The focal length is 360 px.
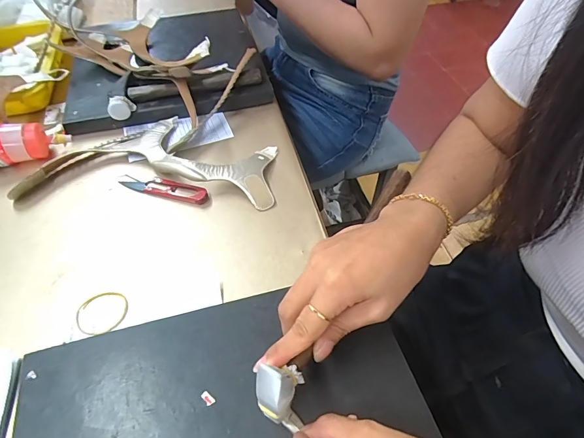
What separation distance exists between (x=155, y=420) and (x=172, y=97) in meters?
0.42

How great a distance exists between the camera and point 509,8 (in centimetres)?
224.3

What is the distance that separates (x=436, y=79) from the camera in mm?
2021

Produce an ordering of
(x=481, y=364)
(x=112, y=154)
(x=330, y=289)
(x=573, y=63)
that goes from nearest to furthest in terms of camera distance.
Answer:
1. (x=573, y=63)
2. (x=330, y=289)
3. (x=481, y=364)
4. (x=112, y=154)

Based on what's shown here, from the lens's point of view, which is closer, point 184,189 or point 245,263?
point 245,263

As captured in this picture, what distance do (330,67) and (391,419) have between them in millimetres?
568

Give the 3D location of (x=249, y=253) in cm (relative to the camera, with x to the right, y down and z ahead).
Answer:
(-4.6, 3.7, 39.4)

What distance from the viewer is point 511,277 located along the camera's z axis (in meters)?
0.38

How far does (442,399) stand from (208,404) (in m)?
0.27

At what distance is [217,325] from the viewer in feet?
1.05

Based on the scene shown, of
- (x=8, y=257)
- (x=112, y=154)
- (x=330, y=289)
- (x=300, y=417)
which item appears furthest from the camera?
(x=112, y=154)

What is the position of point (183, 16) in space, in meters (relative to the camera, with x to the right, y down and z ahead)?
(-0.206, -0.386, 0.694)

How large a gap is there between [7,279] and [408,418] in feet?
1.33

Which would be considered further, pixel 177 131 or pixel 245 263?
pixel 177 131

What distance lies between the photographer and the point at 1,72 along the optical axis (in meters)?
0.60

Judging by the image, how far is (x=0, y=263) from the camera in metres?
0.39

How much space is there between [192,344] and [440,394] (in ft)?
0.95

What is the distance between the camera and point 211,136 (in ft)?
1.69

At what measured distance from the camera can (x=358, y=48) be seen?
1.725ft

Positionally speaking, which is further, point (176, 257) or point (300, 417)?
point (176, 257)

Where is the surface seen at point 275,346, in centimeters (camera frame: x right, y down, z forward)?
(-1.1, 8.8, 25.3)

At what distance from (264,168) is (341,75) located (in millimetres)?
297

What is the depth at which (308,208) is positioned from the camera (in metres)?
0.44
